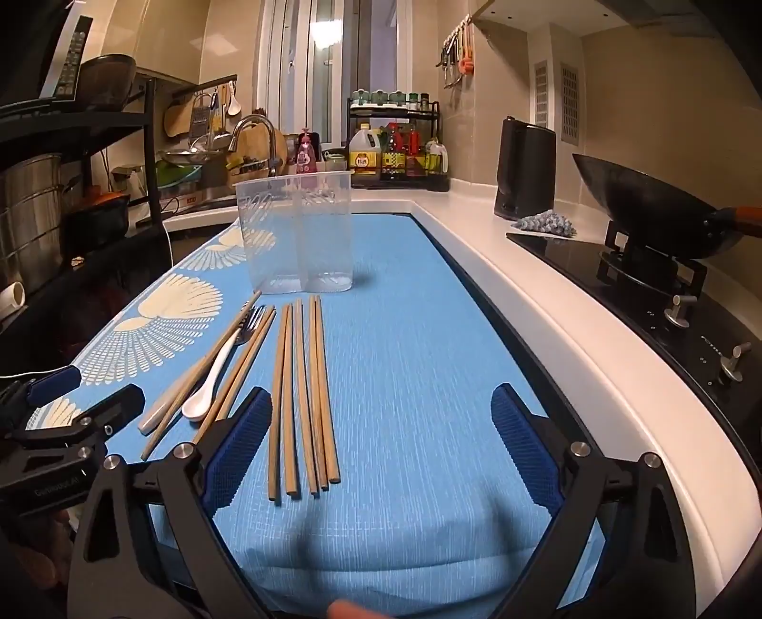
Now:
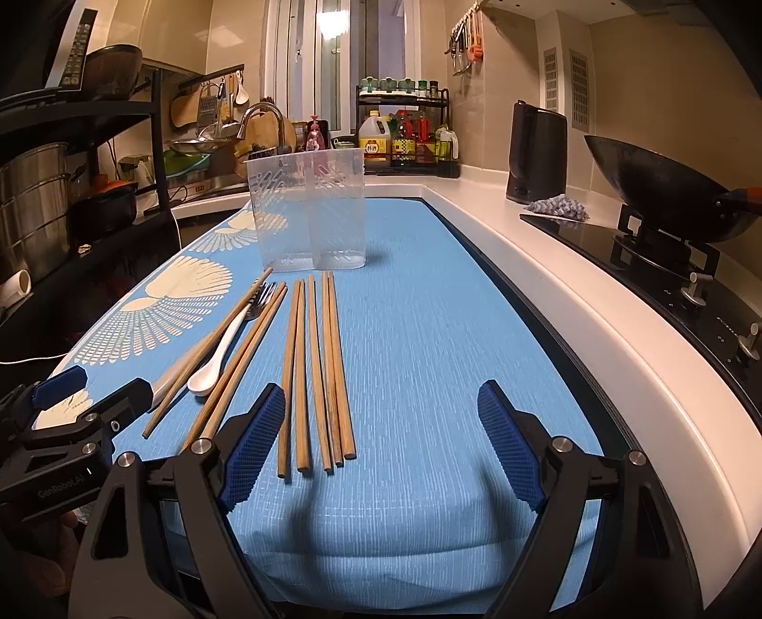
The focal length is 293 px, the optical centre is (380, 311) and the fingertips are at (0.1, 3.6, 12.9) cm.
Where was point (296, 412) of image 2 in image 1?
[284, 437]
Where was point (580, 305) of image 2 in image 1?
[560, 331]
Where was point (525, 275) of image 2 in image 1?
[507, 301]
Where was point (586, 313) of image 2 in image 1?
[565, 339]
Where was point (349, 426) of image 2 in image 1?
[334, 453]
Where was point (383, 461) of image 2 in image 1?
[365, 485]
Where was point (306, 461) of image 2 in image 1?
[295, 485]
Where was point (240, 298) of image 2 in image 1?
[230, 322]
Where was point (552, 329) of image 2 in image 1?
[532, 354]
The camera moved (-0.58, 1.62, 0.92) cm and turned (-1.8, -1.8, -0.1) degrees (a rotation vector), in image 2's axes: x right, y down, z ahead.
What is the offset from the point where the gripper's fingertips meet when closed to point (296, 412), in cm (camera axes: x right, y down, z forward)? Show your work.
In image 1: (284, 437)
Lens distortion: too large to triangulate
Depth ≈ 16.4 cm
Right of the camera ≈ -5.1 cm
Down from the camera ≈ 6.1 cm
From the fingertips = (right, down, depth) - fingertips = (-5.1, 6.1, 16.4) - (0.1, 3.6, 12.9) = (-5.2, 2.5, 3.5) cm
Is that point where the fingertips would close? no
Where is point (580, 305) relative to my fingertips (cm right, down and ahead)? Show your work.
In image 1: (560, 331)
Lens distortion: too large to triangulate
Depth ≈ 18.3 cm
Right of the camera ≈ 15.1 cm
Down from the camera ≈ -0.4 cm
From the fingertips = (right, down, depth) - fingertips = (15.1, -0.4, 18.3) - (0.1, 3.6, 12.9) = (15.0, -4.0, 5.4) cm
Is that point where the fingertips would close? no
